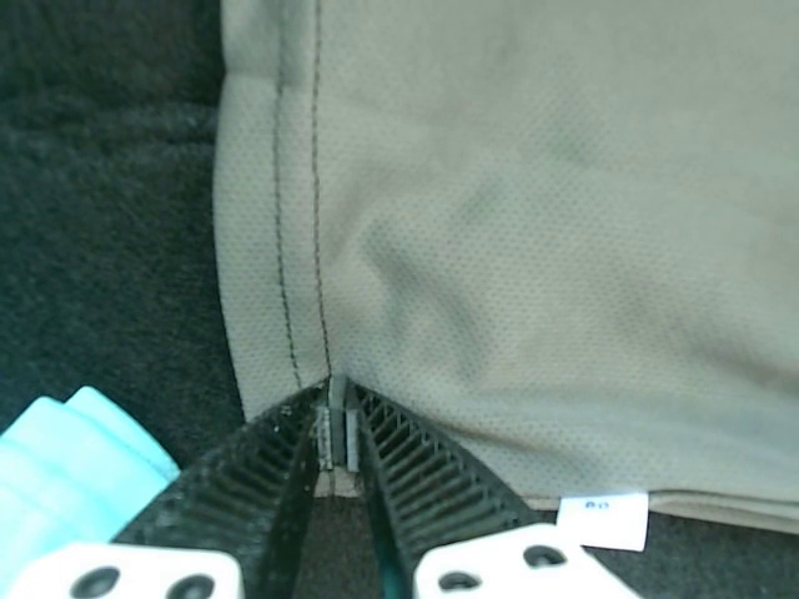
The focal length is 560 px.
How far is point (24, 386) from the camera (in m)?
0.141
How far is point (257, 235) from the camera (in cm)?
13.9
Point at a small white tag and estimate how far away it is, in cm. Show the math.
Location: (602, 517)
Endpoints: (557, 522), (647, 522)
Span in the image = 647 − 557 = 90 px
Physical span ≈ 2.5 cm
Distance = focal length × physical span ÷ span in the image = 560 × 2.5 ÷ 90 = 15.6 cm
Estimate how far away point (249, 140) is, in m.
0.137
